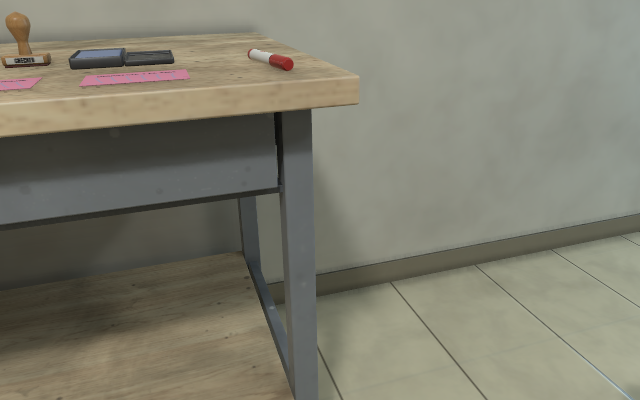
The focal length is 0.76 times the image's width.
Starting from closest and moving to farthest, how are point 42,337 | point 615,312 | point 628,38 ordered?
point 42,337
point 615,312
point 628,38

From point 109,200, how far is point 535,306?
1.331 m

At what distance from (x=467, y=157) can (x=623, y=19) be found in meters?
0.655

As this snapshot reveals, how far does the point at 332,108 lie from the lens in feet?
4.475

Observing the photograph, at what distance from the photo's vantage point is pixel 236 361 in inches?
38.17

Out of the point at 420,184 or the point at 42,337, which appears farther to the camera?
the point at 420,184

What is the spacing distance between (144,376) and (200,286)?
30.6 centimetres

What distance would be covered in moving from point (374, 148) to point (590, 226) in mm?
984

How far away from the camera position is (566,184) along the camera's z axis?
174.7 centimetres

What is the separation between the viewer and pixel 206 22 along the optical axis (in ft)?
3.873

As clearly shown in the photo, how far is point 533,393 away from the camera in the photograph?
47.24 inches

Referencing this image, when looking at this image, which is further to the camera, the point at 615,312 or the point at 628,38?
the point at 628,38

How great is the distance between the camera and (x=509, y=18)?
1.427 m

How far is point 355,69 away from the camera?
1341mm

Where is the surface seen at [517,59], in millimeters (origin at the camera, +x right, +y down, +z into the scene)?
(599, -426, 1488)

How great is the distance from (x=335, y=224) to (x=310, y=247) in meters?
0.752

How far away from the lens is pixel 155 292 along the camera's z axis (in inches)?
46.97

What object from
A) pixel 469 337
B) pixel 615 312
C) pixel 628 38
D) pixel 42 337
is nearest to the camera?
pixel 42 337

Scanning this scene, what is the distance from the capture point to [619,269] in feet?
5.588

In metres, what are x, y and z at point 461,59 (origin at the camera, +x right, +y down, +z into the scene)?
(0.413, -0.410, 1.429)

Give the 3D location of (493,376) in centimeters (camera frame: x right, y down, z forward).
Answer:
(44.4, 45.1, 125.4)

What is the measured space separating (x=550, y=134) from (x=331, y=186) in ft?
2.555
